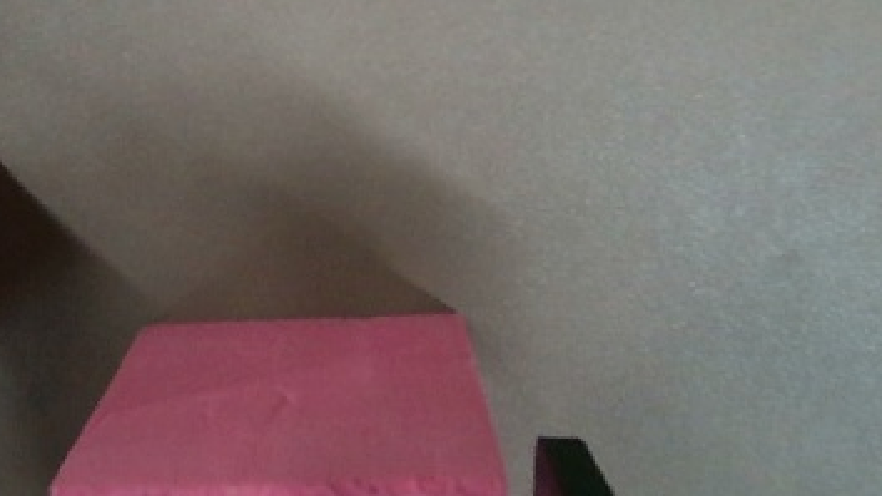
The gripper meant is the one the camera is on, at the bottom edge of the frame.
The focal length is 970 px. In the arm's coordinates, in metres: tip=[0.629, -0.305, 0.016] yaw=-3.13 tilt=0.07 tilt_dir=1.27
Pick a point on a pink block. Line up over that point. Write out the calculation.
Pink block: pixel (282, 489)
Where the gripper would land: (253, 493)
Error right in the picture ≈ 0.008 m
Error up in the picture ≈ 0.022 m
Picture right, in the arm's axes = (cos(yaw), sin(yaw)) = (cos(-3.13), sin(-3.13)) = (-1.000, -0.012)
Picture up, in the arm's axes = (-sin(yaw), cos(yaw)) = (0.012, -1.000)
Move = error right × picture right + error up × picture up = 0.008 × (-1.000, -0.012) + 0.022 × (0.012, -1.000) = (-0.008, -0.022) m
Target = tip + move = (0.629, -0.305) + (-0.008, -0.022) = (0.621, -0.327) m
Length of the move = √((-0.008)² + (-0.022)²) = 0.023 m
Lined up to begin with (within 0.02 m)? 0.023 ≥ 0.02, so no
